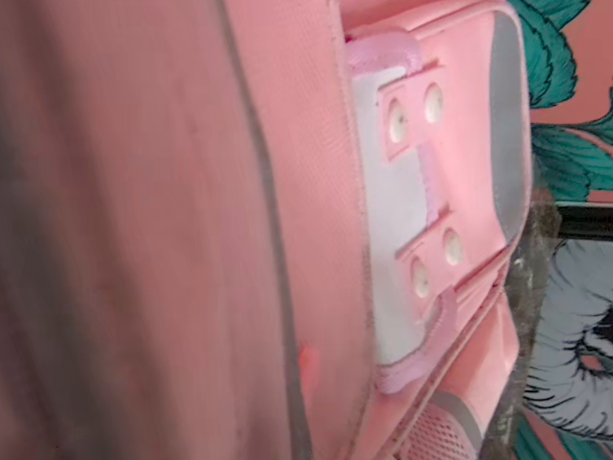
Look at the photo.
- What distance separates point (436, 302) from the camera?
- 20.0 cm.
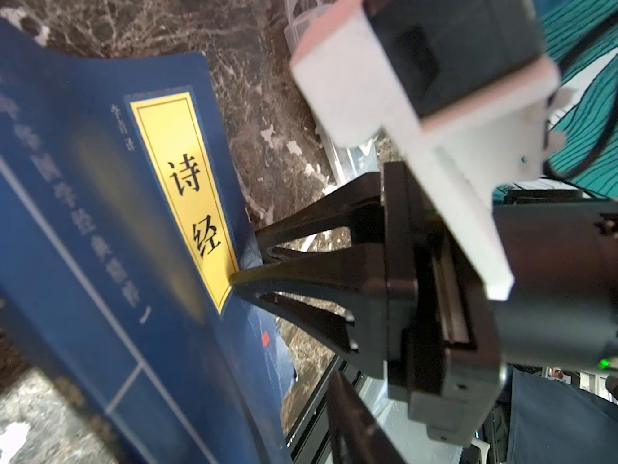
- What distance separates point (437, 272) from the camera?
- 11.4 cm.
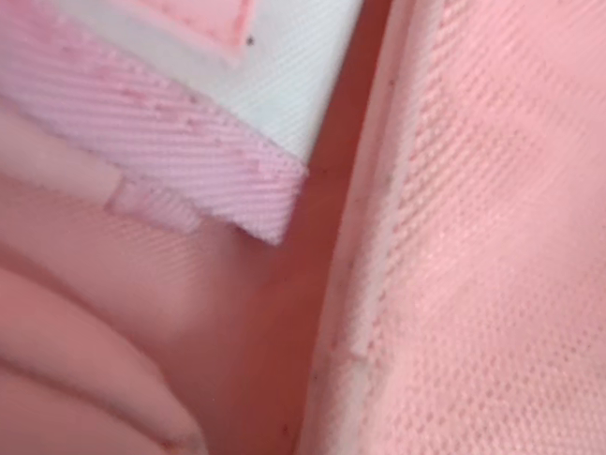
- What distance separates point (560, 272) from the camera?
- 13.1 cm.
